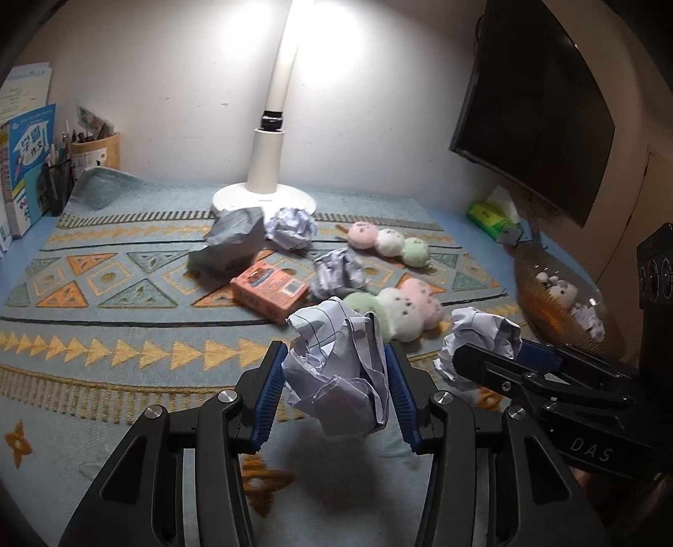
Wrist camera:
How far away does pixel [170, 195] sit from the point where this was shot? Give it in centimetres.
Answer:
35.2 centimetres
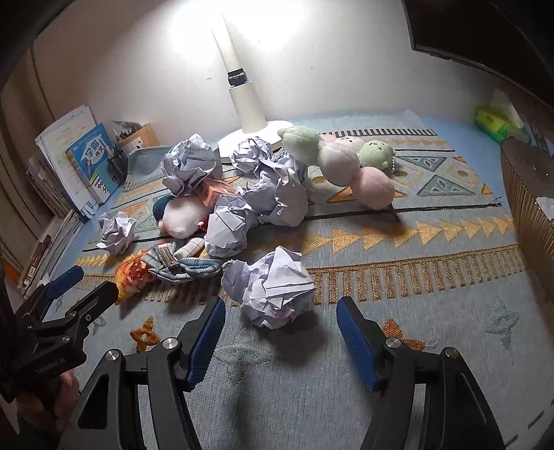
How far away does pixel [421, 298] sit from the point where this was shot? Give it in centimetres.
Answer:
12.2 centimetres
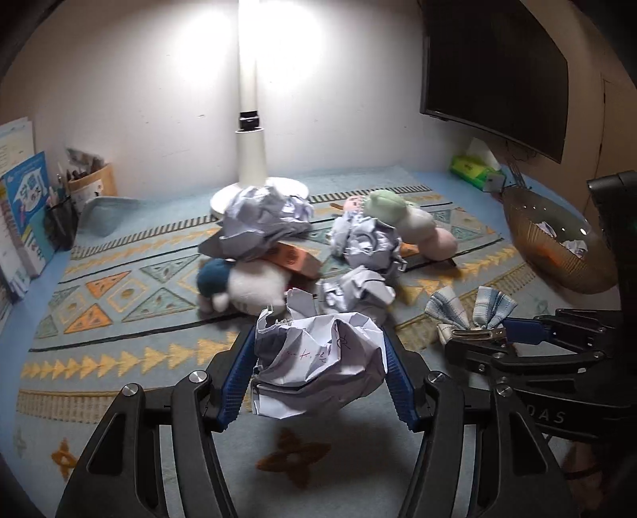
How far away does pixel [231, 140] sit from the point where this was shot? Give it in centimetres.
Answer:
38.7 centimetres
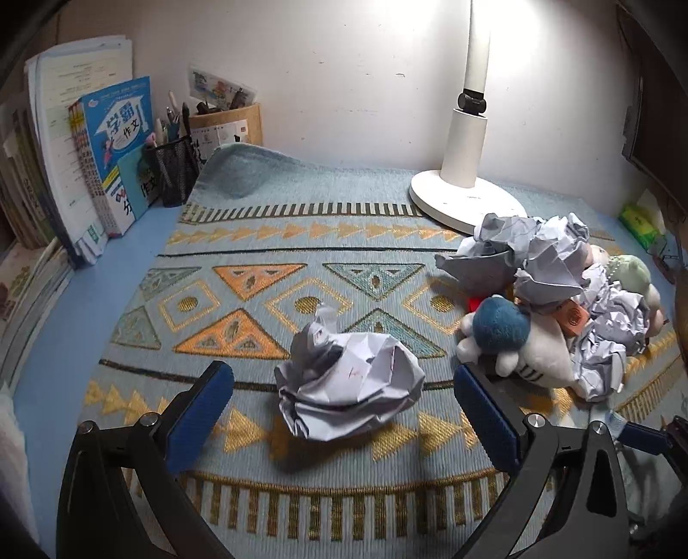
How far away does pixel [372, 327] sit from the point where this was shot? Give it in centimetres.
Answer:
17.5 centimetres
